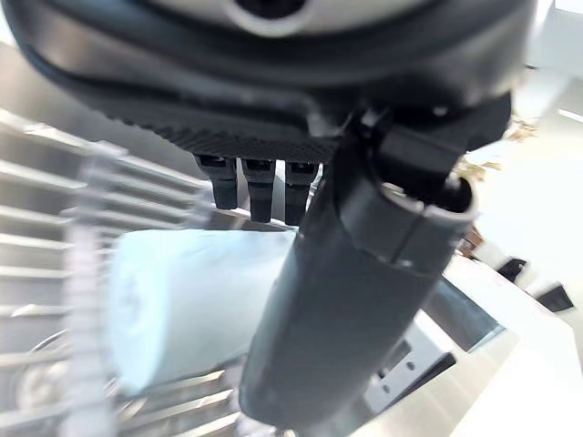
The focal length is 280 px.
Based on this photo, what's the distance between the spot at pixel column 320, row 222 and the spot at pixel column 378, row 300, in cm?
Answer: roughly 2.2cm
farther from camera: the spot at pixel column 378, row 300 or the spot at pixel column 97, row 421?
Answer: Looks like the spot at pixel column 97, row 421.
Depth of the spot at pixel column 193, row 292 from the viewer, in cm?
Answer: Looks like 12.1cm.
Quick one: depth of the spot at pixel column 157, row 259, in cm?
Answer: That's 12.2cm.
